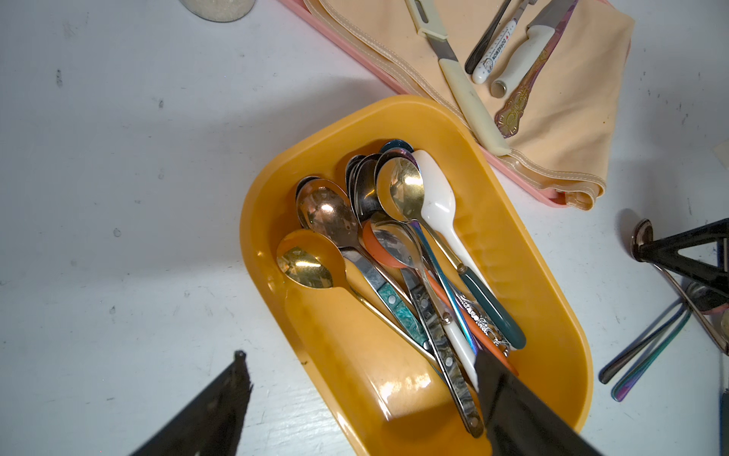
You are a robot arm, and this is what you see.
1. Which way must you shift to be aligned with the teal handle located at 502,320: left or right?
right
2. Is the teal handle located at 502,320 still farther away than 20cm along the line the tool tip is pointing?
nope
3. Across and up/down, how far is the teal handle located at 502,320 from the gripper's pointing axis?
11.8cm right / 7.8cm down
